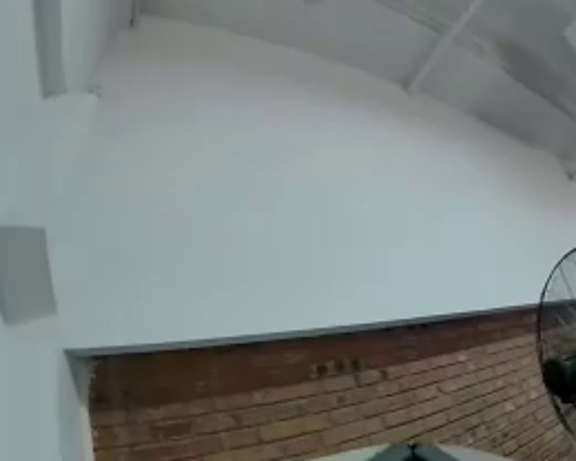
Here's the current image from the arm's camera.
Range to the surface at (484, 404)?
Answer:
1.15 m.
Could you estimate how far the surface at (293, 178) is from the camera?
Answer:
1.40 m.
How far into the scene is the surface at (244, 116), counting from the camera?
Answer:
1.53 m.
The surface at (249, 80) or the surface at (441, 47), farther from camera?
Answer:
The surface at (441, 47).
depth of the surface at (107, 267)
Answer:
0.99 m.
